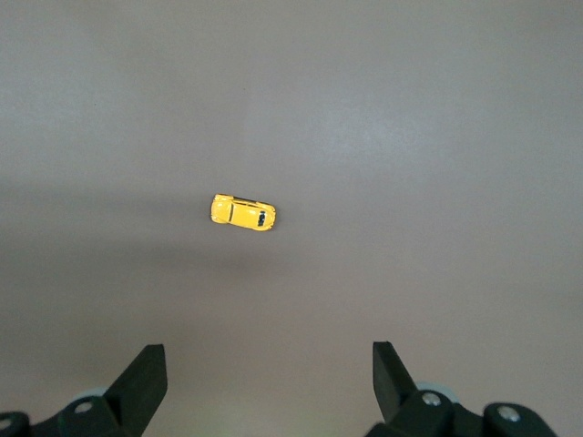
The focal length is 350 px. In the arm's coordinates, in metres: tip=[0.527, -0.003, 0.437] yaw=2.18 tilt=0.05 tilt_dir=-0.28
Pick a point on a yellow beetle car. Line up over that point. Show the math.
Yellow beetle car: at (243, 213)
Going straight down, the gripper lands at: (294, 217)
Gap right in the picture ~ -0.079 m
Gap up in the picture ~ 0.013 m
Picture right, in the arm's axes = (cos(yaw), sin(yaw)) = (cos(2.18), sin(2.18)) = (-0.572, 0.820)
Picture up, in the arm's axes = (-sin(yaw), cos(yaw)) = (-0.820, -0.572)
Move = gap right * picture right + gap up * picture up = -0.079 * (-0.572, 0.820) + 0.013 * (-0.820, -0.572) = (0.035, -0.072) m
New position = tip + move = (0.527, -0.003) + (0.035, -0.072) = (0.562, -0.075) m
Length of the move = sqrt(0.035**2 + (-0.072)**2) = 0.080 m
Lined up before the move (within 0.02 m)? 0.080 >= 0.02, so no
